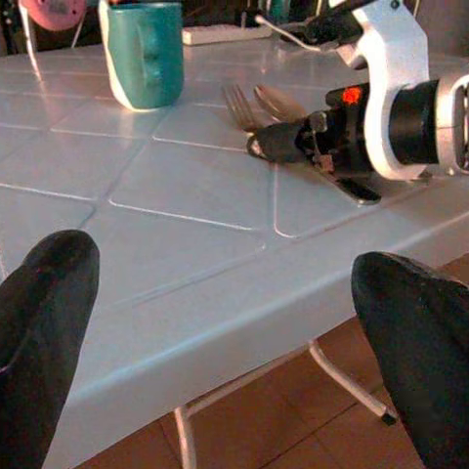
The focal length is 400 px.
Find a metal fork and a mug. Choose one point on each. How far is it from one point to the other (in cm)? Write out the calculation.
Metal fork: pixel (238, 106), depth ~ 39.6 cm
Mug: pixel (141, 33), depth ~ 35.0 cm
Offset across the image ~ 10.5 cm
Depth offset = 39.6 - 35.0 = 4.6 cm
Total distance = sqrt(offset across the image**2 + depth offset**2) = sqrt(10.5**2 + 4.6**2) = 11.5 cm
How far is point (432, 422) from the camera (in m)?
0.07
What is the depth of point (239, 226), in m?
0.23
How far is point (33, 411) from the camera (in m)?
0.07
